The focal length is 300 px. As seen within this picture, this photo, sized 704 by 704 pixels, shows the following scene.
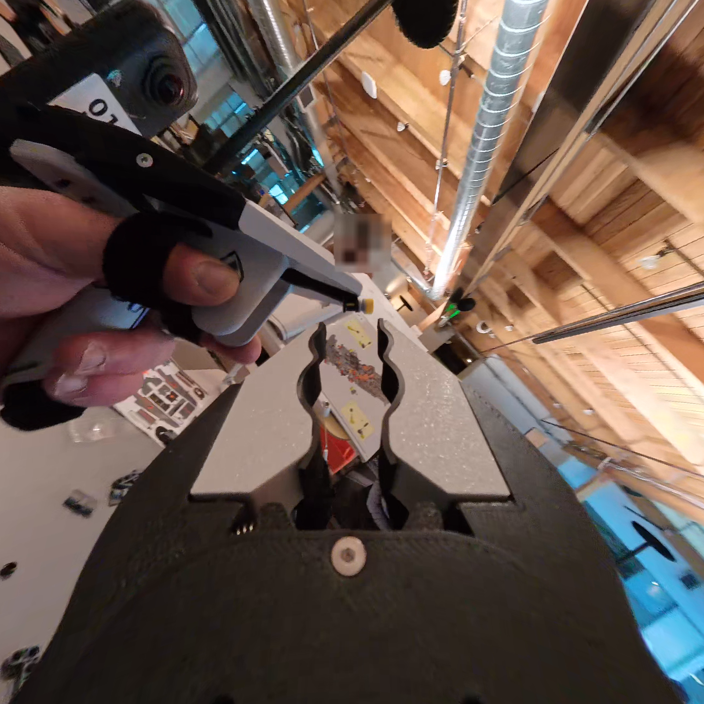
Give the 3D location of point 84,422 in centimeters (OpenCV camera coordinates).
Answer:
(-29.8, 7.8, 32.8)

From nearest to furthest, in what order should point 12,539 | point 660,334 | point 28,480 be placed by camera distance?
point 12,539, point 28,480, point 660,334

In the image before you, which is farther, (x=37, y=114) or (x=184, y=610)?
(x=37, y=114)

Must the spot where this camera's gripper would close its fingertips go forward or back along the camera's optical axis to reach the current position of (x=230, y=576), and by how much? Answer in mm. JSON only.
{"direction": "back", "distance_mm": 106}

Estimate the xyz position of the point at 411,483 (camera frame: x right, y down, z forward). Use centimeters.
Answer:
(1.4, 3.1, 6.9)

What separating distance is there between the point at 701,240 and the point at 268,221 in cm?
360.0

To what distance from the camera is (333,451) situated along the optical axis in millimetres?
631

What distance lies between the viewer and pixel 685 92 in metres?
1.82

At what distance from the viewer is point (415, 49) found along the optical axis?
10.922ft

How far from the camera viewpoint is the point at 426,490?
2.59 inches

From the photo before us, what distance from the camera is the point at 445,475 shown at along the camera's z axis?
0.07 m

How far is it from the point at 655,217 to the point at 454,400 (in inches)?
142.71

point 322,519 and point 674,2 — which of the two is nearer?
point 322,519

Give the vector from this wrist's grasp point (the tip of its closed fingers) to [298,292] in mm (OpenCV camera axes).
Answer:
(-32, -20, 20)

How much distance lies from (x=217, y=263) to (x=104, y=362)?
63mm

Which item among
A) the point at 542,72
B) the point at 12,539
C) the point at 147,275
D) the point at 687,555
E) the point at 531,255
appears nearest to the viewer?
the point at 147,275

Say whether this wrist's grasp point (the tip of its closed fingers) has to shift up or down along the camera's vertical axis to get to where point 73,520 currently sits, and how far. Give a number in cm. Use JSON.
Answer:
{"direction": "down", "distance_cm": 16.5}

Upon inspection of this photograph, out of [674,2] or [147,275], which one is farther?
[674,2]

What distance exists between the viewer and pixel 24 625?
7.99 inches

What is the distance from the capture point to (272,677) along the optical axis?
0.04 m

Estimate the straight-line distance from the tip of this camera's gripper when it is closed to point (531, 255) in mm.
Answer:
4988

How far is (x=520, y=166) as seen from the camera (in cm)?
192.8

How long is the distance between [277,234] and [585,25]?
5.899 feet

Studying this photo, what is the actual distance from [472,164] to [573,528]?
10.523ft

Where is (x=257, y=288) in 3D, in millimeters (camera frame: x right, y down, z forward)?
(-44, -29, 136)

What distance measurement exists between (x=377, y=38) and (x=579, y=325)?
4.38m

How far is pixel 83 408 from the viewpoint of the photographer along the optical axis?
0.14 meters
